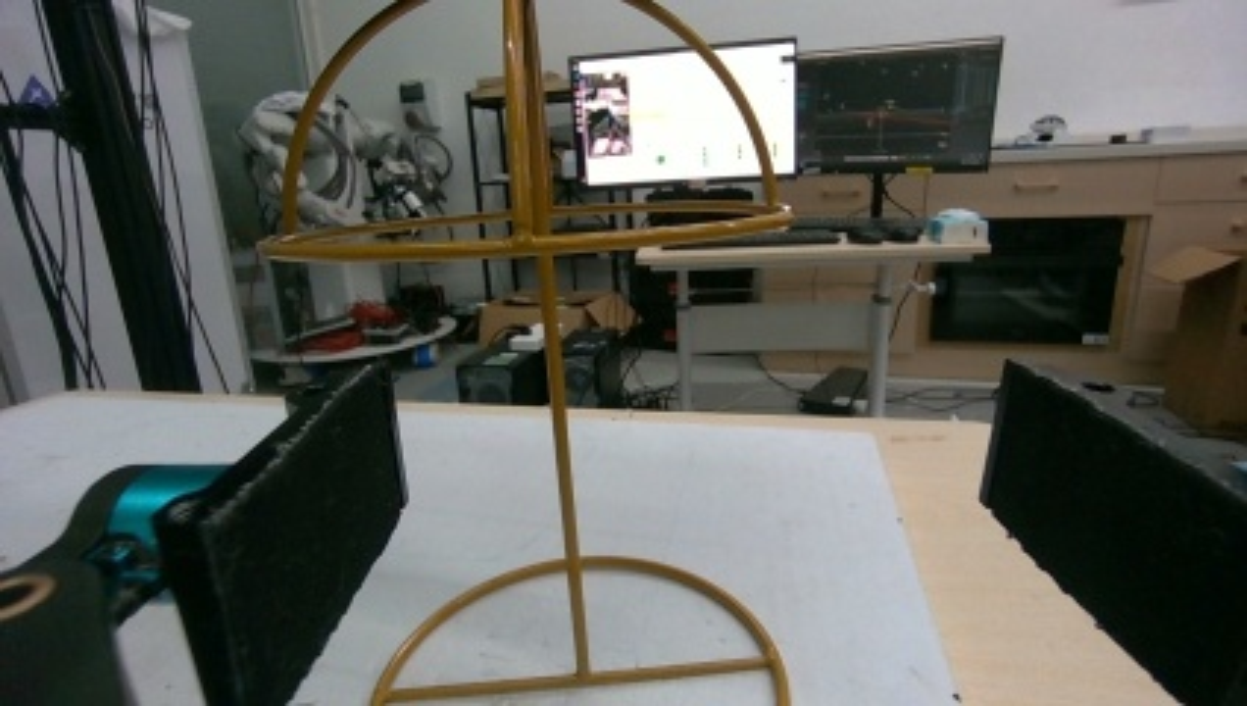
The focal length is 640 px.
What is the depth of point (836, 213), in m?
2.43
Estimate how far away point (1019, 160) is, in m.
2.21
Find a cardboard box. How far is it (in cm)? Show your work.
Pixel: (1207, 369)
Endpoints: (1198, 248), (1198, 428)
Span in the image = 428 - 248 = 180 px
Physical span ~ 53.3 cm
Depth = focal length * physical span / span in the image = 640 * 53.3 / 180 = 189.5 cm
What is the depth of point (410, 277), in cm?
362.2
